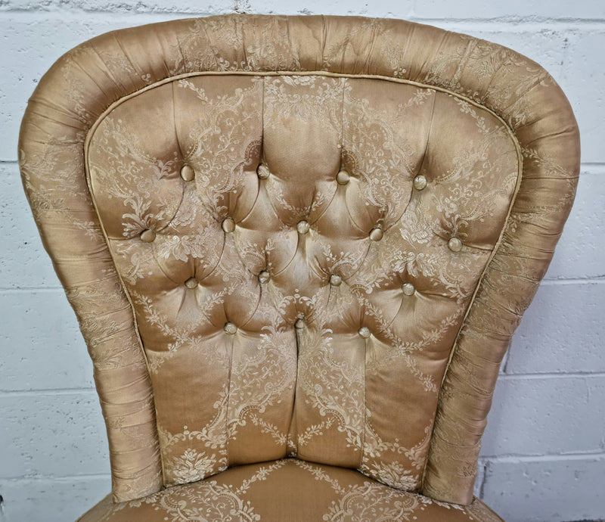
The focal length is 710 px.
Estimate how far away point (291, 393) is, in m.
0.847
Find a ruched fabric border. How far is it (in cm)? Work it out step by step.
Location: (295, 53)
Endpoints: (26, 189), (571, 200)
Size in pixels = √((571 - 26)² + (200 - 189)²) = 545 px
True size ≈ 56.0 cm
Depth = focal length · true size / size in pixels = 710 · 56.0 / 545 = 73.0 cm
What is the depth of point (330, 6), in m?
0.864
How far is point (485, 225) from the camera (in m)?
0.750
